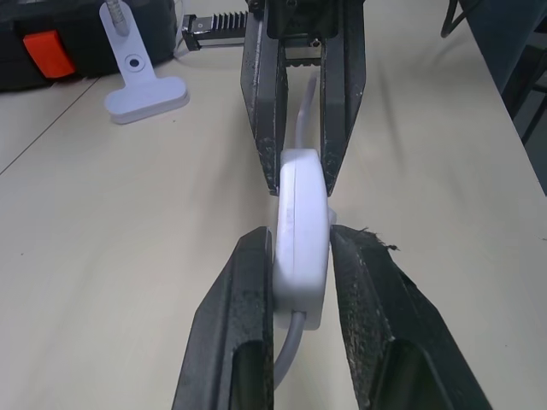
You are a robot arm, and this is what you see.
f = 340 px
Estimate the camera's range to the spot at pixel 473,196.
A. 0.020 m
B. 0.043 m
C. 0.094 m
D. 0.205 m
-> D
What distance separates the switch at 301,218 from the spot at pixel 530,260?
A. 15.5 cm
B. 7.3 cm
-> A
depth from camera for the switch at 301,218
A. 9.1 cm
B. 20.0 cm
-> A
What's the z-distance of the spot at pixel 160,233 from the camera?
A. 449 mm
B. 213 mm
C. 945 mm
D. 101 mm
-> B
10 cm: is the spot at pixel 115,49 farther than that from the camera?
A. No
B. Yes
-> B
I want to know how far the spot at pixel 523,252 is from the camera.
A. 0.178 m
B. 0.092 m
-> A
